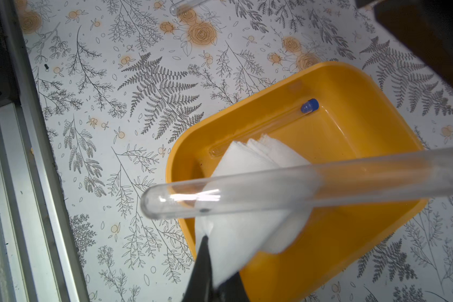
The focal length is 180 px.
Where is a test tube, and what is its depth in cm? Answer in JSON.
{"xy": [289, 116], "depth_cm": 24.8}
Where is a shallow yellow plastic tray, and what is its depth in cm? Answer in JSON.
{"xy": [357, 126], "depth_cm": 22.9}
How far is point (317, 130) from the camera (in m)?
0.25
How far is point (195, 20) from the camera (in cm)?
29.0
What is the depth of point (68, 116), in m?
0.24
